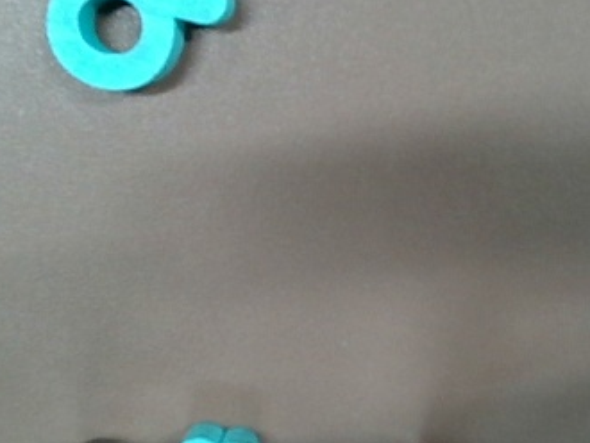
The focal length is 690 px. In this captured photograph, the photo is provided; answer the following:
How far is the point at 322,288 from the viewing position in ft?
0.47

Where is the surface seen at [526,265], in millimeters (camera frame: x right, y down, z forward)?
(47, 9, 139)

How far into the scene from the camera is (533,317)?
0.463 feet

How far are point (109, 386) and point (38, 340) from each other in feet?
0.06

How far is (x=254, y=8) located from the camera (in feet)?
0.44

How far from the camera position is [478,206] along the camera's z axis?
0.14 meters

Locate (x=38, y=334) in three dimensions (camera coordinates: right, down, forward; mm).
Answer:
(-56, 25, 151)

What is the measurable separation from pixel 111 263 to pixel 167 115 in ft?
0.11

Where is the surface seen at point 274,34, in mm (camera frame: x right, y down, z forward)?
(-4, -36, 135)

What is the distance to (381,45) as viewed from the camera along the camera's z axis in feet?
0.44

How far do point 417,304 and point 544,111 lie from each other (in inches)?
1.81

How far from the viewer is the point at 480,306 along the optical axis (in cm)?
14.1

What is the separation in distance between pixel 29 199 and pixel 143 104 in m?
0.03

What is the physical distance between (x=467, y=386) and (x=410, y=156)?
0.05 meters

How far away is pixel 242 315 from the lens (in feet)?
0.48

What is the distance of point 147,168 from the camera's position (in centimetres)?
14.2

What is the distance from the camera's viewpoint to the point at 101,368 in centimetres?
15.2
